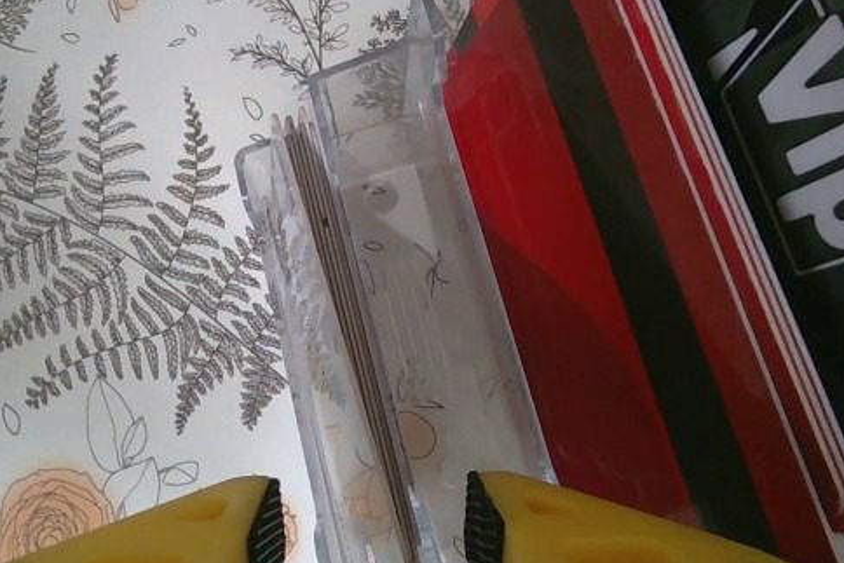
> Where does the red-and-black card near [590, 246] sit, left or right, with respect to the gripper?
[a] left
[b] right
[b] right
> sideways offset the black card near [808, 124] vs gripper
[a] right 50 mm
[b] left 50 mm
[a] right 50 mm
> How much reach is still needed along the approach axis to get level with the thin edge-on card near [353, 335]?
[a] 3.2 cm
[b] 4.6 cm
[a] 3.2 cm
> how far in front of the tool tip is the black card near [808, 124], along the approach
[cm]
0.6 cm
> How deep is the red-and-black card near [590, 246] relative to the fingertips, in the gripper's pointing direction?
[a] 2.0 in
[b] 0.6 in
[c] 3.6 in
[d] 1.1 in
[b] 0.6 in
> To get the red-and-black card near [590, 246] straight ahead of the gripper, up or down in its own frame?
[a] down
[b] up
[b] up
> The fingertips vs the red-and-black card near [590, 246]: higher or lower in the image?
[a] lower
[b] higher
[a] lower
